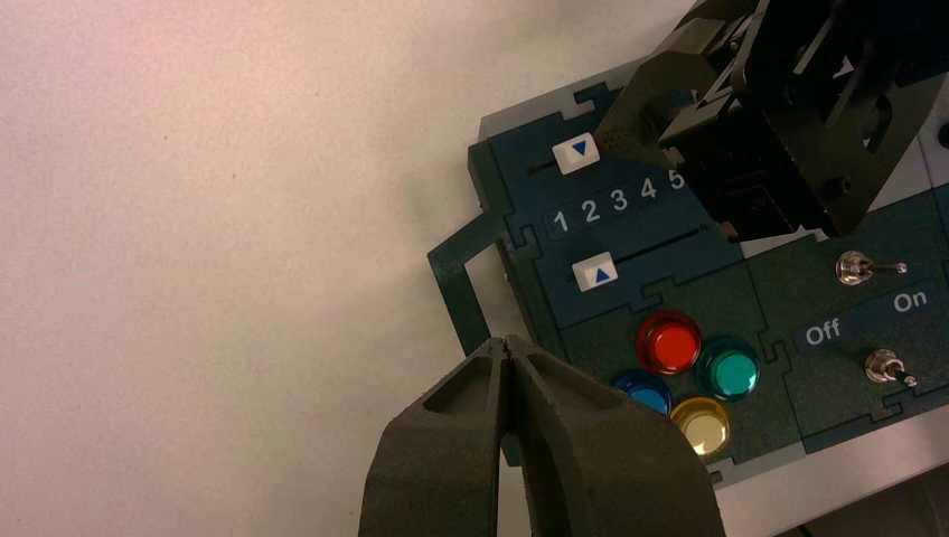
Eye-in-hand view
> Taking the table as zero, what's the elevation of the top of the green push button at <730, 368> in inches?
3.7 in
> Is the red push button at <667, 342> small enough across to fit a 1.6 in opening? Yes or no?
yes
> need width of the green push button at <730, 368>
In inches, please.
1.1 in
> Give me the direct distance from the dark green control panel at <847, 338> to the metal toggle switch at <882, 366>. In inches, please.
0.8 in
